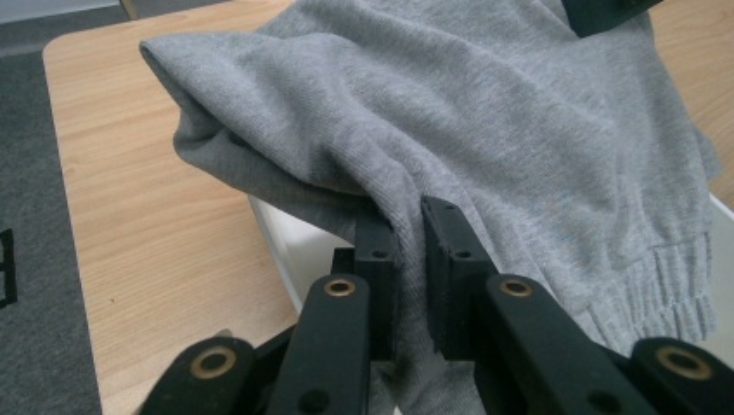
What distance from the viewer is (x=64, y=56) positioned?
0.342 m

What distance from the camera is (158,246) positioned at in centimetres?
25.4

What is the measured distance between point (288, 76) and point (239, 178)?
3.9cm

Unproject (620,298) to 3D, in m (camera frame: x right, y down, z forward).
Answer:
(0.110, 0.040, 0.163)

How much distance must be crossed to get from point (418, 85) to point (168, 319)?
20.2cm

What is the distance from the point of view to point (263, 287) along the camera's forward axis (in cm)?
24.5

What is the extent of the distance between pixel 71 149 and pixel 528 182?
0.328 m

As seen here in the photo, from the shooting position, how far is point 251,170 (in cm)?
12.6

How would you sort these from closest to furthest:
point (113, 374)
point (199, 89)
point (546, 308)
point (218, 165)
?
point (546, 308)
point (199, 89)
point (218, 165)
point (113, 374)

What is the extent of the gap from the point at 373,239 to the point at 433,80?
0.094 metres

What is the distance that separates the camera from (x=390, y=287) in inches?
3.17

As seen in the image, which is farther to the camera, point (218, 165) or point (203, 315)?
point (203, 315)

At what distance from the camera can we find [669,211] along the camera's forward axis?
179 millimetres

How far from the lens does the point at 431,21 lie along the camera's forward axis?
6.54 inches

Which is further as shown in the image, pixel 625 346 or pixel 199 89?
pixel 625 346

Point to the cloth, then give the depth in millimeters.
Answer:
(483, 147), 149 millimeters

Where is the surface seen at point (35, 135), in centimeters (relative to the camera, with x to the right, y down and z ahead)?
(-91.9, -19.8, 102.9)

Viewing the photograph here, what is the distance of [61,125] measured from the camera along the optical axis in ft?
0.987
